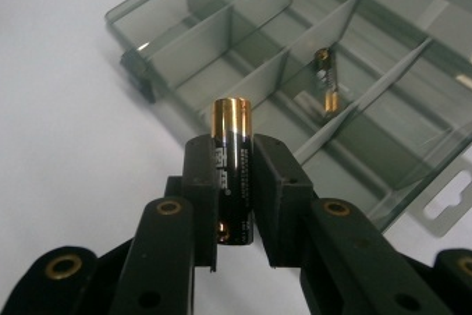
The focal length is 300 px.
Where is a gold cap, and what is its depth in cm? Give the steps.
Position in the image: (231, 109)
Opposite edges: (212, 118), (249, 118)
Span in pixels = 249 - 212 = 37 px
True span: about 1.2 cm
Distance from the camera = focal length * true span / span in pixels = 300 * 1.2 / 37 = 9.7 cm
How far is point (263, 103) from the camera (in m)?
0.203
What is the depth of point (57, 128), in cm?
21.0
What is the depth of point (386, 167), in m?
0.165
